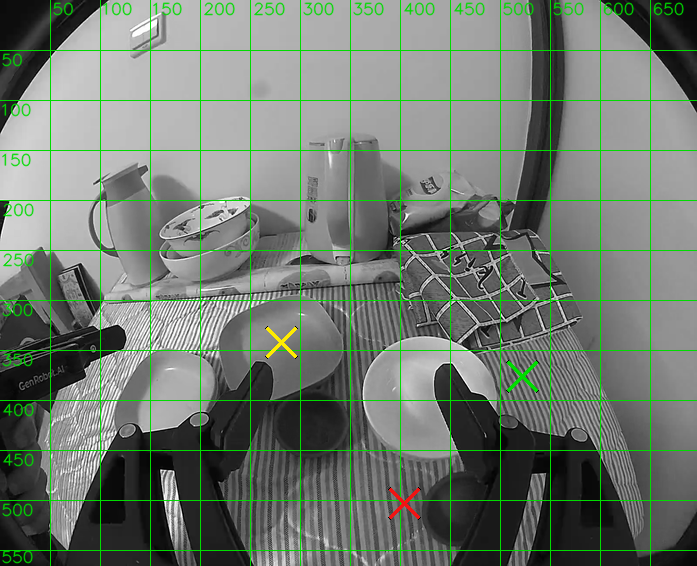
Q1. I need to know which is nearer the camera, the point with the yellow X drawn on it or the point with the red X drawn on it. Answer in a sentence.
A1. The point with the red X drawn on it is in front.

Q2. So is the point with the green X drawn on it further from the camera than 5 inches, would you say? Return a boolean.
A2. true

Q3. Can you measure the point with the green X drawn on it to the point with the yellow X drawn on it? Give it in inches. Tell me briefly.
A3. Best guess: 12.1 inches.

